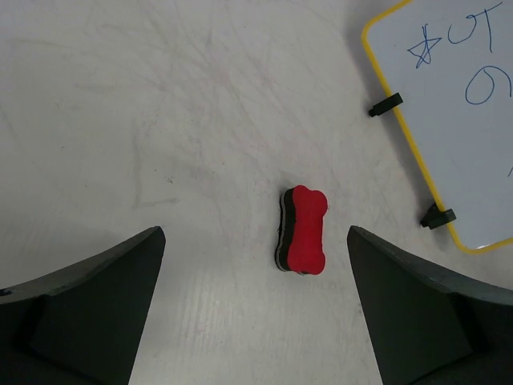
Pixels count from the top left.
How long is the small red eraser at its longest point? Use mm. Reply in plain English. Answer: Probably 71 millimetres.
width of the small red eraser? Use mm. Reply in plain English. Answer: The small red eraser: about 35 millimetres.
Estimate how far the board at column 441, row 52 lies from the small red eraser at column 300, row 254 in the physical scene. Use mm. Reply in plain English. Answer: My estimate is 283 millimetres.
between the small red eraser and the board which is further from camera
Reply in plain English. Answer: Looks like the board.
